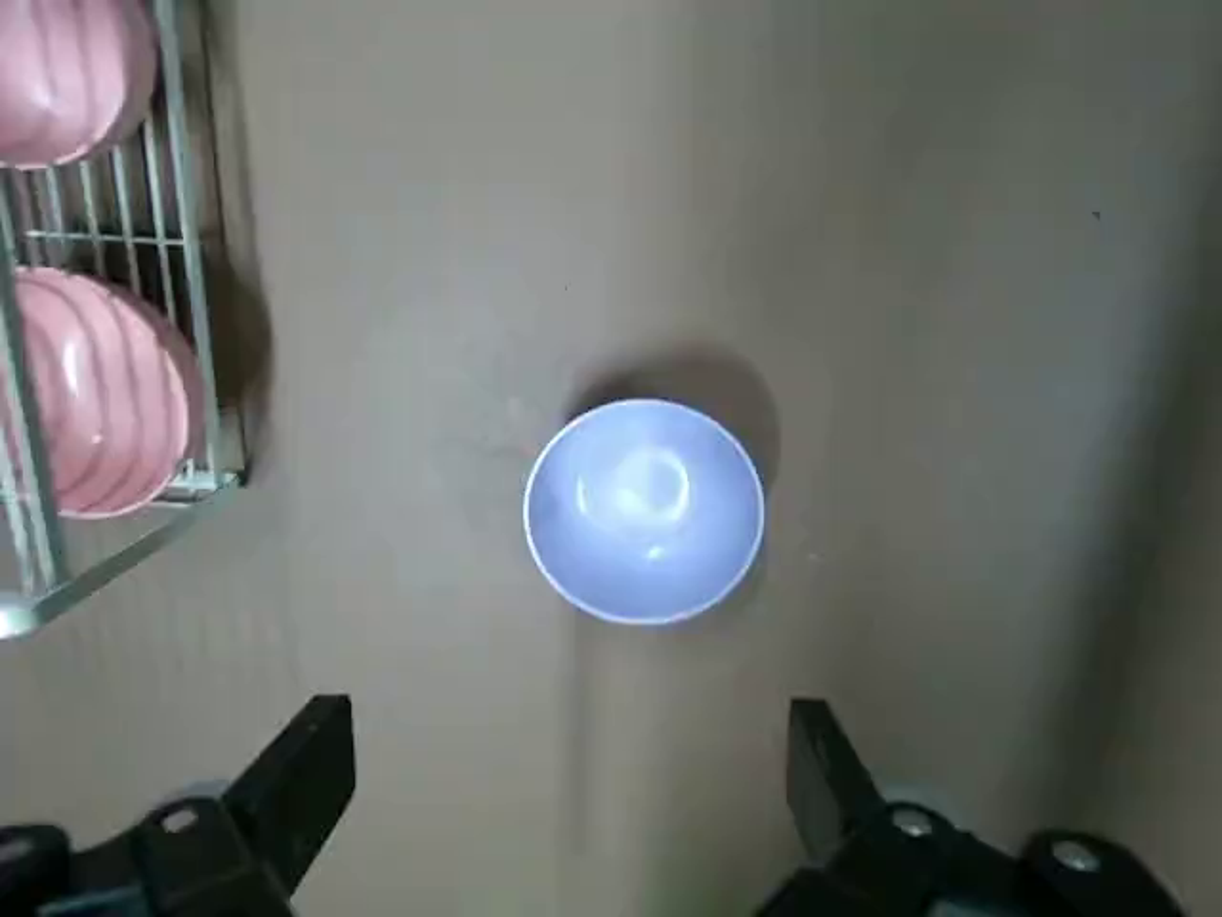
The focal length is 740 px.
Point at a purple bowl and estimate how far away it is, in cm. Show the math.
Position in the image: (646, 511)
Opposite edges: (522, 512), (764, 512)
Size in pixels = 764 - 522 = 242 px
Physical size ≈ 13.8 cm
Distance from the camera = focal length * physical size / size in pixels = 740 * 13.8 / 242 = 42.2 cm
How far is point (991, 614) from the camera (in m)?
0.491
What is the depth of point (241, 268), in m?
0.442
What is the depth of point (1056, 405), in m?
0.448
